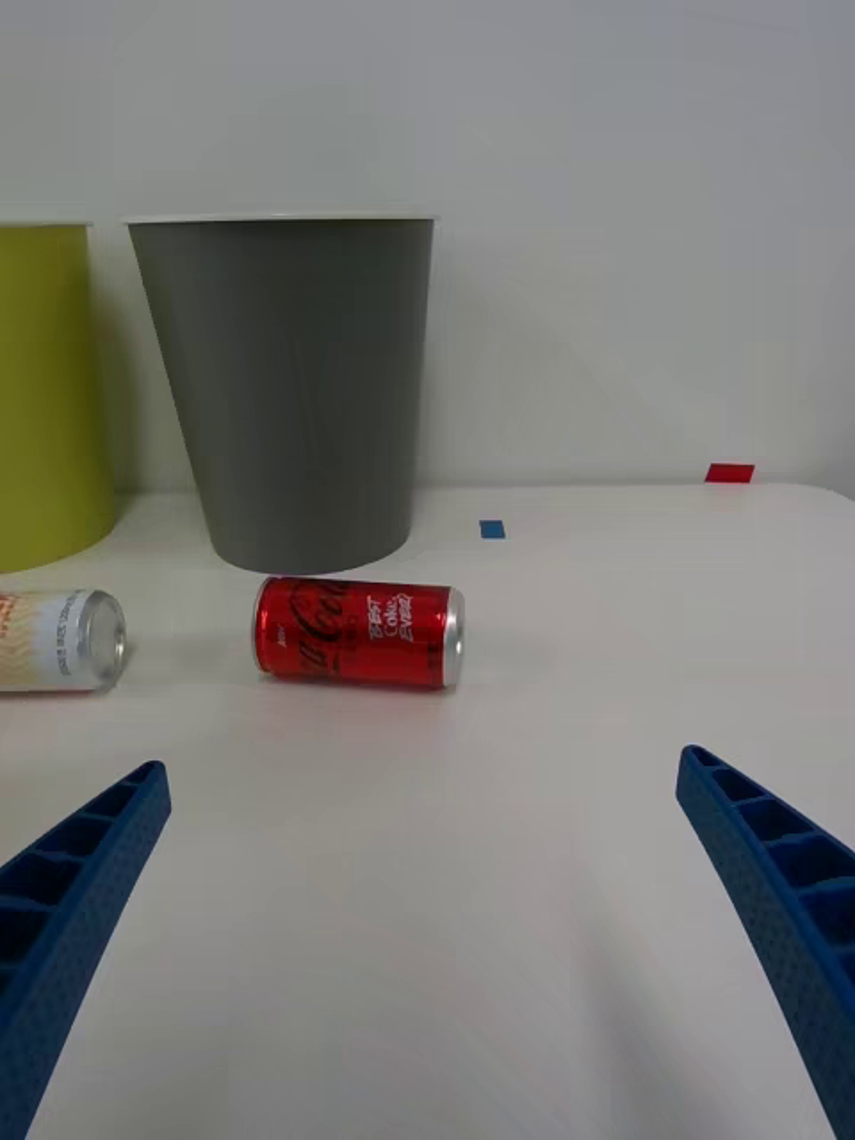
The physical width of the red can located at (357, 633) comes out to 0.053 metres.
In this photo, of the gray bin located at (300, 383) and the orange-and-silver can located at (61, 640), the one closer to the camera is the orange-and-silver can.
At full length, the red can located at (357, 633) measures close to 0.106 metres.
The distance between the lens and the red can located at (357, 633) is 0.349 metres.
